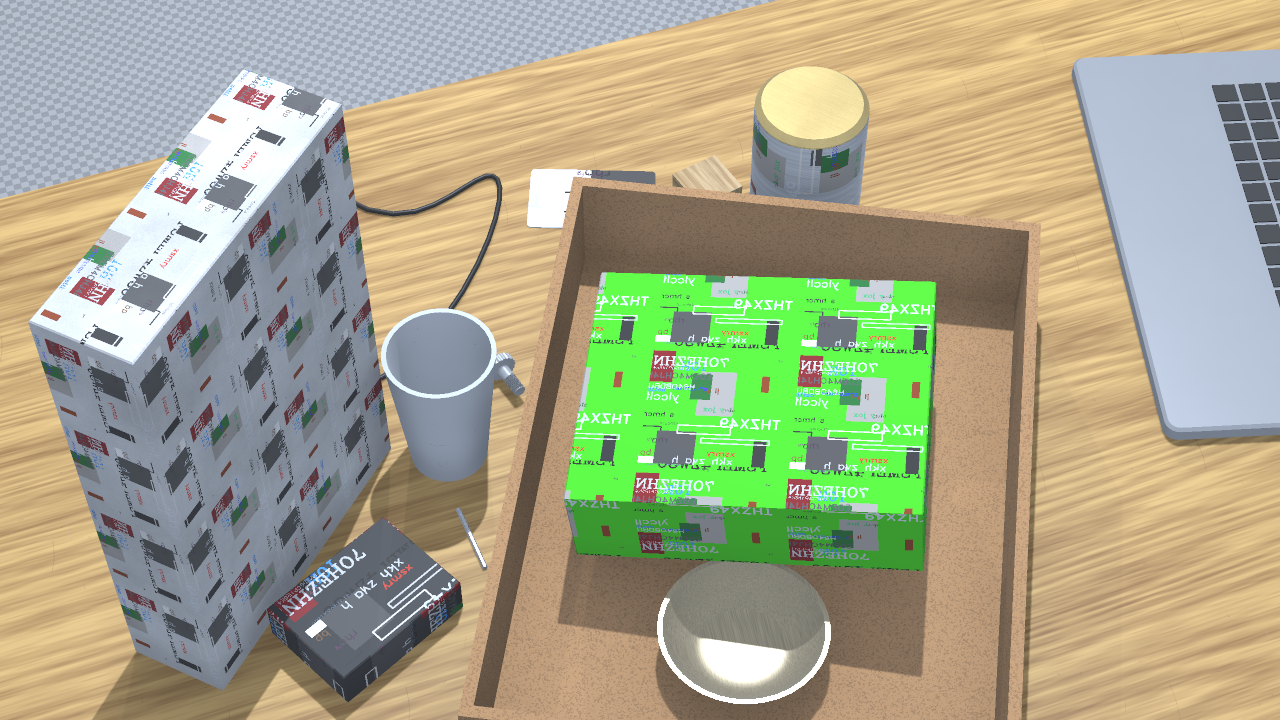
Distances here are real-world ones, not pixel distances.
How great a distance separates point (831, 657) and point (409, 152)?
492 mm

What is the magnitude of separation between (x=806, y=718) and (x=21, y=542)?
487mm

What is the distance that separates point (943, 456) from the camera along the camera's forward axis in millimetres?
1431

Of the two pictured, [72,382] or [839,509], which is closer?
[72,382]

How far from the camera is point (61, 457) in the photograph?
143.5 cm

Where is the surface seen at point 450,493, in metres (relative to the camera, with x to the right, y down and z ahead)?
(-0.117, 0.082, 1.417)

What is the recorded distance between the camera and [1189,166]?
157.3cm

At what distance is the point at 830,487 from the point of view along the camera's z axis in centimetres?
130.2

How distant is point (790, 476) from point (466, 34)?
4.663 ft

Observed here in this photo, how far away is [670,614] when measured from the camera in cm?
133.6

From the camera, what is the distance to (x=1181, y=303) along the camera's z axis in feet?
4.911

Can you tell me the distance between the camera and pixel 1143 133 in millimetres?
1593

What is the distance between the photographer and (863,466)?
4.293 feet

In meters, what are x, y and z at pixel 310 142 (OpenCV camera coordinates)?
(-0.170, -0.112, 1.184)

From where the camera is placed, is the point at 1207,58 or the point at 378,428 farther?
the point at 1207,58

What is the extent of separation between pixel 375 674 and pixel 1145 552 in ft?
1.534

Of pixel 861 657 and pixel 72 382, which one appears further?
pixel 861 657
